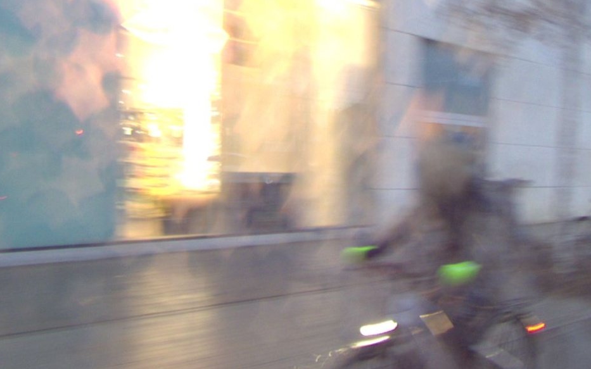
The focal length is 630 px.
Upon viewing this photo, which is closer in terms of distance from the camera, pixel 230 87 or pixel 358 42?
pixel 230 87

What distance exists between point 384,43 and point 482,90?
121 inches

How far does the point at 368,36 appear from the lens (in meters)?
11.3

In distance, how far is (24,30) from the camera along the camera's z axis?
738 centimetres

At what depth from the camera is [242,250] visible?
8.98m

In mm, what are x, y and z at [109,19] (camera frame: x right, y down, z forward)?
(-2393, -2047, 8028)

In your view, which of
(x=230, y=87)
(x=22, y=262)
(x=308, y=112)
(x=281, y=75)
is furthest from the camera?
(x=281, y=75)

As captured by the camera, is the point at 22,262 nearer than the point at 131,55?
Yes

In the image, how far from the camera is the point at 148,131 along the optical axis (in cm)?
847

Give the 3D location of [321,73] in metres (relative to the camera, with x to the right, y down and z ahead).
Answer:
(0.56, -2.26, 13.29)

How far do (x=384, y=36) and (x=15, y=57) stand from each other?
6211 millimetres

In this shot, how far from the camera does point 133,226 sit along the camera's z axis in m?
8.34

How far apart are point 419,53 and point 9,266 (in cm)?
774

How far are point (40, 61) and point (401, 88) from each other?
6233 millimetres

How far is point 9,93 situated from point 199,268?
2.98 m

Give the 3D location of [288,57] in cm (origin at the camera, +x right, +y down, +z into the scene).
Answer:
(-14, -260, 1336)

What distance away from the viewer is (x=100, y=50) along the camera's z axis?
314 inches

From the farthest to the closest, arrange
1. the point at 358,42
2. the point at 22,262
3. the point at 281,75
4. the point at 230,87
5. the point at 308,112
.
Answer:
1. the point at 281,75
2. the point at 358,42
3. the point at 308,112
4. the point at 230,87
5. the point at 22,262

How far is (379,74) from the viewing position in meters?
11.1

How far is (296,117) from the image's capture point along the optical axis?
33.7 feet

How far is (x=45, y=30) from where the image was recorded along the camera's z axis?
7.51 m

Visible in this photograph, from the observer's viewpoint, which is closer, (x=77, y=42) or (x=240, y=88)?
(x=77, y=42)

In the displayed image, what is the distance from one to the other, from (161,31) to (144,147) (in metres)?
1.51
